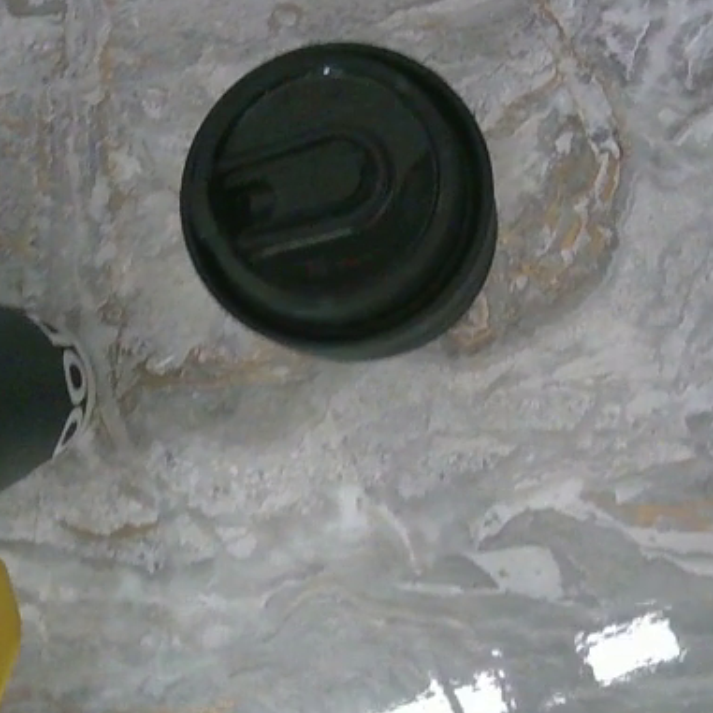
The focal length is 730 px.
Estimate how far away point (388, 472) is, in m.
0.283
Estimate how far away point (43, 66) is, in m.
0.297
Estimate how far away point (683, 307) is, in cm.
27.6
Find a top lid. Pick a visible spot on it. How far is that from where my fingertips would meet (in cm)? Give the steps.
Where the fingertips would meet: at (375, 588), depth ≈ 9.3 cm
Top lid: at (341, 221), depth ≈ 19.1 cm
Ahead = object depth − fingertip depth = 19.1 − 9.3 = 9.8 cm
Right of the fingertips ≈ -0.8 cm
Down from the fingertips ≈ -5.9 cm
Straight-line distance = √(ahead² + right² + down²) = √(9.8² + (-0.8)² + (-5.9)²) = 11.5 cm
